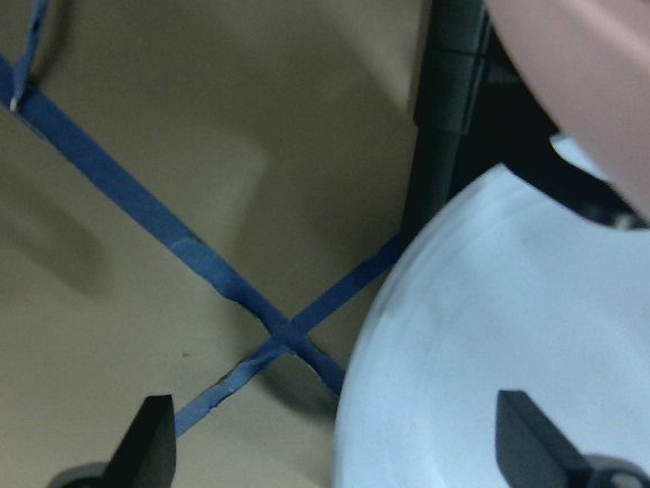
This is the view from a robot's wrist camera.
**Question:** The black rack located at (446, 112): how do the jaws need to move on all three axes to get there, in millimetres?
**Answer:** The move is 35 millimetres to the right, 89 millimetres up and 7 millimetres forward.

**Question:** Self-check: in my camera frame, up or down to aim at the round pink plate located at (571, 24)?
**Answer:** In the picture, up.

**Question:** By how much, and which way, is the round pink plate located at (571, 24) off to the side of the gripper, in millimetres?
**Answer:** Around 27 millimetres to the right.

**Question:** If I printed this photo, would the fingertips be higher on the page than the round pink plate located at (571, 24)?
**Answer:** No.

